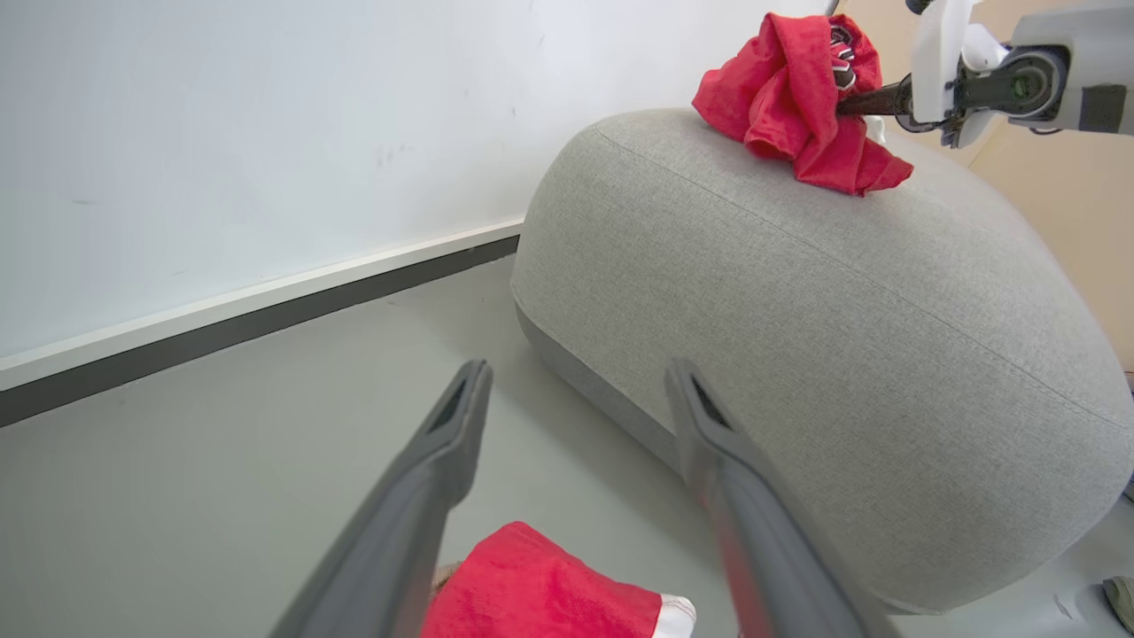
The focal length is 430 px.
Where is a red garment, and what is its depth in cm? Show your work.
Location: (765, 100)
Opposite edges: (749, 40), (890, 187)
Span in the image = √((890 − 749)² + (187 − 40)²) = 204 px
Real span ≈ 17.4 cm
Depth = focal length × real span ÷ span in the image = 430 × 17.4 ÷ 204 = 36.7 cm
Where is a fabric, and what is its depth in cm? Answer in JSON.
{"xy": [880, 320], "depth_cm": 31.2}
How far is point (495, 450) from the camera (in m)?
0.491
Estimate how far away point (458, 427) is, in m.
0.084
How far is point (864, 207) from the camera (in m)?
0.359
